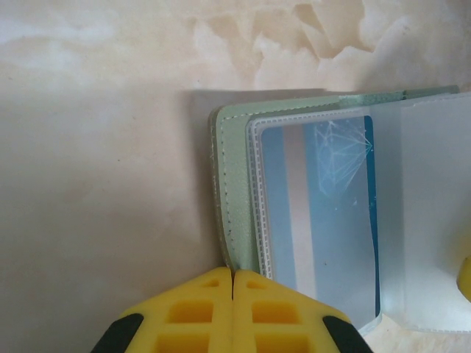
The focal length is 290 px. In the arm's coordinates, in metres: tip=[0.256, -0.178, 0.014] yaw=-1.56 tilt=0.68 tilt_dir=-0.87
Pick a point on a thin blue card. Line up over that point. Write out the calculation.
Thin blue card: pixel (332, 206)
Going straight down, the gripper lands at: (228, 281)
Error right in the picture ≈ 0.037 m
Error up in the picture ≈ 0.025 m
Picture right, in the arm's axes = (cos(yaw), sin(yaw)) = (cos(-1.56), sin(-1.56)) = (0.011, -1.000)
Picture up, in the arm's axes = (-sin(yaw), cos(yaw)) = (1.000, 0.011)
Move = error right × picture right + error up × picture up = 0.037 × (0.011, -1.000) + 0.025 × (1.000, 0.011) = (0.025, -0.037) m
Target = tip + move = (0.256, -0.178) + (0.025, -0.037) = (0.281, -0.215) m
Distance to move = √(0.025² + (-0.037)²) = 0.045 m
Lined up before moving (within 0.02 m)? 0.045 ≥ 0.02, so no
